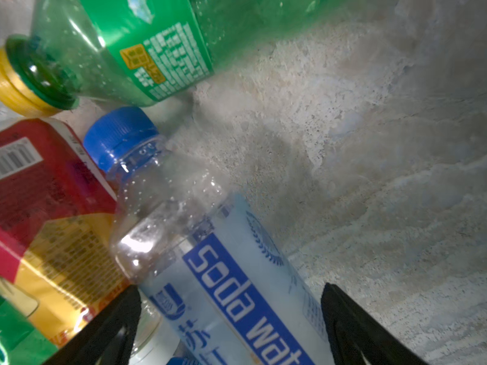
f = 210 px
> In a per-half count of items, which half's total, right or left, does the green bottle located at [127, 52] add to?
left
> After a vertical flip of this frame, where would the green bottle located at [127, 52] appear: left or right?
left
